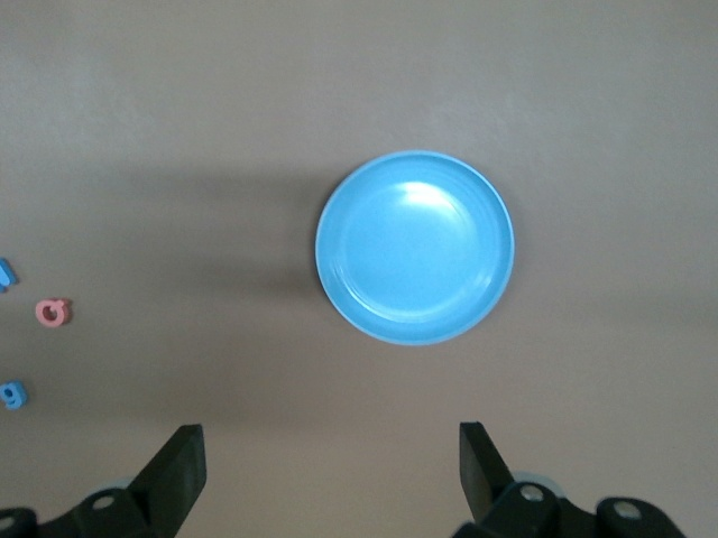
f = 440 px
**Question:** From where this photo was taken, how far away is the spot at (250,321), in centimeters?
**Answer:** 48 centimeters or so.

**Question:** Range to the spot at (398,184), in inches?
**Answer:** About 17 inches from the camera.

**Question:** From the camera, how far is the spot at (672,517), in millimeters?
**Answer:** The spot at (672,517) sits about 519 millimeters away.

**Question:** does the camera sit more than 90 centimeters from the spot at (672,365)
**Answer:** No

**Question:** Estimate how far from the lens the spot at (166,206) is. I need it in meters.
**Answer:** I'd estimate 0.46 meters.

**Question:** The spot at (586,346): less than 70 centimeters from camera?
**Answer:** Yes

